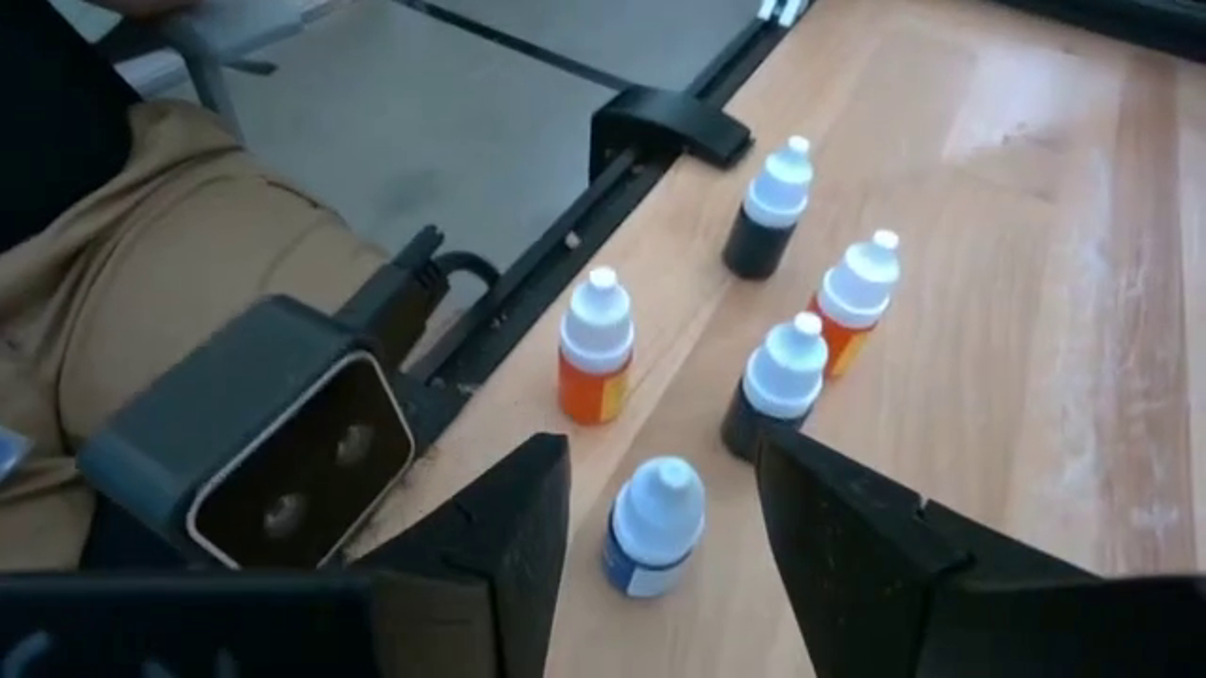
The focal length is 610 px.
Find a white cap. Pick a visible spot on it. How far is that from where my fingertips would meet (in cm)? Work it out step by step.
Where the fingertips would meet: at (666, 444), depth: about 10.9 cm
White cap: at (781, 383), depth: about 13.8 cm
Forward = object depth - fingertip depth = 13.8 - 10.9 = 2.9 cm
Right of the fingertips: about 2.9 cm
Down from the fingertips: about -0.9 cm
Distance = sqrt(forward^2 + right^2 + down^2) = sqrt(2.9^2 + 2.9^2 + (-0.9)^2) = 4.2 cm
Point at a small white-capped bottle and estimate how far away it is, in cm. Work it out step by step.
Pixel: (654, 520)
Opposite edges: (613, 506), (694, 546)
Size in the image = sqrt((694 - 613)^2 + (546 - 506)^2) = 90 px
True size: about 1.8 cm
Depth = focal length * true size / size in the image = 610 * 1.8 / 90 = 12.2 cm
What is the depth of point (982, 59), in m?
0.313
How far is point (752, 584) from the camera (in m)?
0.144
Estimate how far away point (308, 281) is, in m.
0.466
